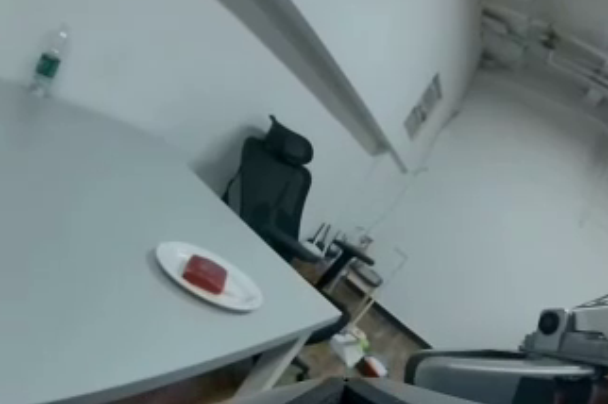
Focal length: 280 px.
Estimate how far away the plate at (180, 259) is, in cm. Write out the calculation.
Physical size ~ 17.2 cm
Edge pixels: (156, 251), (261, 303)
Size in the image = sqrt((261 - 156)**2 + (303 - 251)**2) = 117 px
Distance from the camera = focal length * physical size / size in the image = 280 * 17.2 / 117 = 41.2 cm
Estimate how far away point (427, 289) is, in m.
2.820
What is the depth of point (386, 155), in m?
2.531
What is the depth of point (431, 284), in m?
2.811
